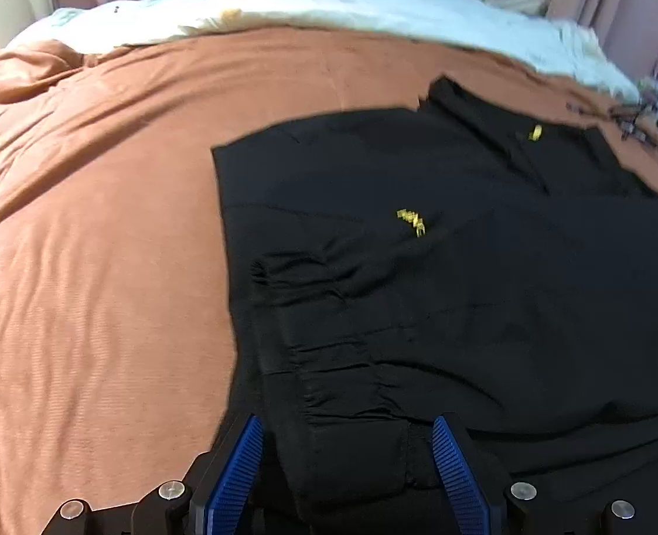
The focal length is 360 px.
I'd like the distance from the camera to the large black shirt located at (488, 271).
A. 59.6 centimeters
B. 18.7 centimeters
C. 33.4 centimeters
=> B. 18.7 centimeters
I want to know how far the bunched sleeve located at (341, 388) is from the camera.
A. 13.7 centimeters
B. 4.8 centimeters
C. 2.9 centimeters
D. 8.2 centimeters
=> A. 13.7 centimeters
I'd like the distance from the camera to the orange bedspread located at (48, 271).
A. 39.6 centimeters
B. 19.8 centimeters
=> B. 19.8 centimeters
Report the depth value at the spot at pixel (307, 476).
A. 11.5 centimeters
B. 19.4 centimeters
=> A. 11.5 centimeters
